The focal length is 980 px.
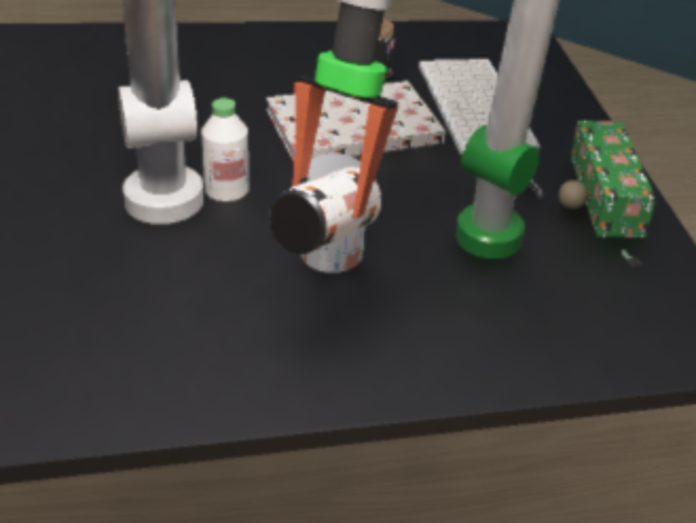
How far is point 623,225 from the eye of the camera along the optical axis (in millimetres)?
1364

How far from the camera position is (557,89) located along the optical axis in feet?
5.618

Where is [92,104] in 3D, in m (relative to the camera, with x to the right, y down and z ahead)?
(-0.402, -0.251, 1.606)

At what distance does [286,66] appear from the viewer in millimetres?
1736

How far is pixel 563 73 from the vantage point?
69.48 inches

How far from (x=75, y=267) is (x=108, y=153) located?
26.5 cm

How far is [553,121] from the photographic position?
1624mm

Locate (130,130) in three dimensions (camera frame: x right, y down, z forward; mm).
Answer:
(-272, -168, 1275)

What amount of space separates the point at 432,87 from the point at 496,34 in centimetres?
28.8

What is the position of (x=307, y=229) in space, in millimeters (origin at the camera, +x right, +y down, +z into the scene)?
(-38, -32, 973)

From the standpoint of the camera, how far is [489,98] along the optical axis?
1.643 meters

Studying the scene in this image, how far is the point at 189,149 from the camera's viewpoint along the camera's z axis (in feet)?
4.973

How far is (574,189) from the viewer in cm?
139.8

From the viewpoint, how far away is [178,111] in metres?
1.284
